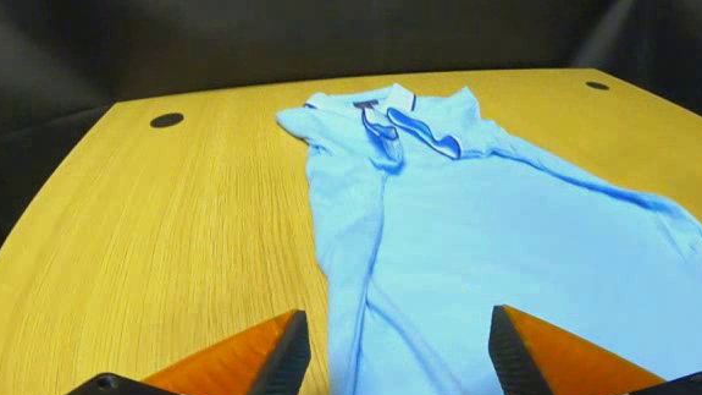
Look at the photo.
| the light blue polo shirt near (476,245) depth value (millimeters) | 282 |
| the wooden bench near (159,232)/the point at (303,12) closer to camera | wooden bench near (159,232) |
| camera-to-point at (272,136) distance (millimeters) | 469 |
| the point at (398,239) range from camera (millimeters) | 294 |
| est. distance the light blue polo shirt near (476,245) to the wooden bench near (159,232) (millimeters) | 259 |
